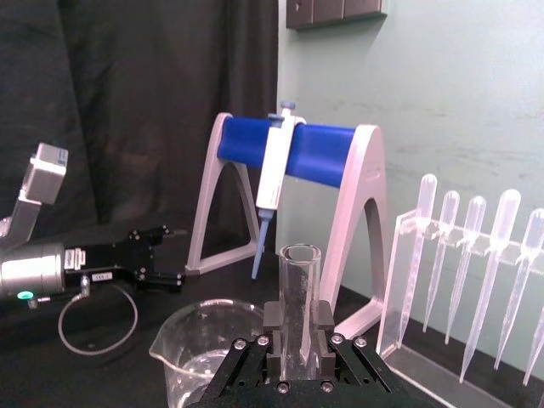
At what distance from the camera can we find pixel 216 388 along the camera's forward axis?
11.2 cm

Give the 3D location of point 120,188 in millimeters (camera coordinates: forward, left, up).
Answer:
(817, 370, 40)

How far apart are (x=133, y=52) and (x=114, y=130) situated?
0.18 m

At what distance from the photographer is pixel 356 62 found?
781 millimetres

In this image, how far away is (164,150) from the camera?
33.77 inches

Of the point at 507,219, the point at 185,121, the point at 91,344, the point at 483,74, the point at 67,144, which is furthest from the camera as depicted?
the point at 185,121

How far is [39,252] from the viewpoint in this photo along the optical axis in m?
0.36

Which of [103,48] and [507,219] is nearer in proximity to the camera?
[507,219]

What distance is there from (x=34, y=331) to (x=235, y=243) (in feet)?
1.25

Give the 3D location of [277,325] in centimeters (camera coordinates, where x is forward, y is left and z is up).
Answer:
(14.3, -0.3, -5.2)

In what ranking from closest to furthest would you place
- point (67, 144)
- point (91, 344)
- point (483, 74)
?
point (91, 344) < point (483, 74) < point (67, 144)

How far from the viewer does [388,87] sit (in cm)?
74.1

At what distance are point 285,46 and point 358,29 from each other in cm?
22.9

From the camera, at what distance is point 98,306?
0.49m

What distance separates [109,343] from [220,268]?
237 mm

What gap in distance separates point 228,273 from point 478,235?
0.41 meters

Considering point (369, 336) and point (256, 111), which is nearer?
point (369, 336)

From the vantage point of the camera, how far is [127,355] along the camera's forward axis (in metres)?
0.41

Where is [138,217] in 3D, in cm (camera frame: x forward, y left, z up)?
(85.8, 34.2, -3.2)

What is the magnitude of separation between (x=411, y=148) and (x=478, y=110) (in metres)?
0.14

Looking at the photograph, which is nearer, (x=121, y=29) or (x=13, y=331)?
(x=13, y=331)

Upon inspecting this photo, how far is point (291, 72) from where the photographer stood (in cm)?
92.4

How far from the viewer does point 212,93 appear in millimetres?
873
